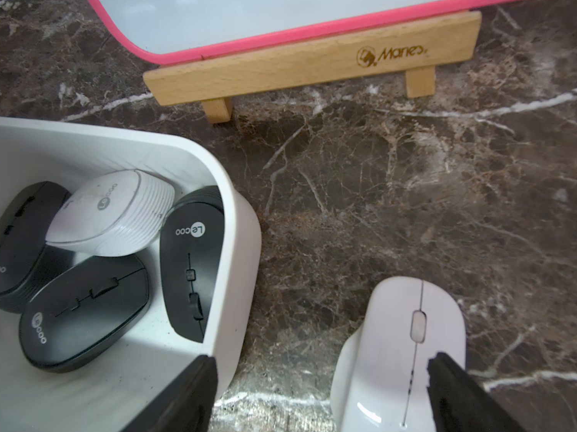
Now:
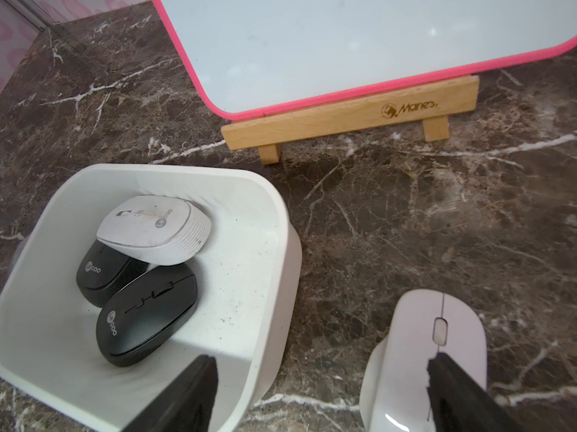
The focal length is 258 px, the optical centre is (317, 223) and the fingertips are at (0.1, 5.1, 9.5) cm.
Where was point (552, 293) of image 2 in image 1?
[534, 276]
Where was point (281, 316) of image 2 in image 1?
[234, 308]
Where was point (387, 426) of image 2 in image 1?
[362, 420]
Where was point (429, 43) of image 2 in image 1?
out of view
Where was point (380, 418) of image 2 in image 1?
[354, 413]
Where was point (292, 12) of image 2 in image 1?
out of view
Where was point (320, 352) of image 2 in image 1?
[286, 345]
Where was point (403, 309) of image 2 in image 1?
[378, 299]
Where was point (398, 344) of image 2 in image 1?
[374, 336]
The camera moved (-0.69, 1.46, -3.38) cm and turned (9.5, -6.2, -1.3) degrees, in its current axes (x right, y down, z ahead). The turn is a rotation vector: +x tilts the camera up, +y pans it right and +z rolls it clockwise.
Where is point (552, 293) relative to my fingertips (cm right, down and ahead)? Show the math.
Match in image 1: (534, 276)
Lens distortion: small
Corrected for the turn = (534, 276) rotated by (-9.5, 6.2, 1.3) degrees = (599, 338)
Disparity in x = 599 - 552 = 47 px
Pixels from centre = 599 - 317 = 282 px
Depth = (focal length * move right - pixels from centre * move ahead) / disparity = (258 * (-0.69) - 282 * (-3.38)) / 47 = (-178.02 - (-953.16)) / 47 = 775.14 / 47 = 16.5 cm
Right of the camera ~ 15.0 cm
Down from the camera ~ 4.2 cm
Offset = (right, down, depth) - fingertips = (15.0, 4.2, 16.5) - (0.1, 5.1, 9.5) = (14.9, -0.9, 7.0) cm
Would closing now pinch that exact spot? no
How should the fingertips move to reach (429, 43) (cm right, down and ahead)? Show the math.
Match in image 1: out of view, so can't triangulate
Depth by eye ~ 17.1 cm
Right of the camera ~ 7.4 cm
Down from the camera ~ -11.2 cm
Offset = (right, down, depth) - fingertips = (7.4, -11.2, 17.1) - (0.1, 5.1, 9.5) = (7.3, -16.3, 7.6) cm
Would closing now pinch that exact spot? no
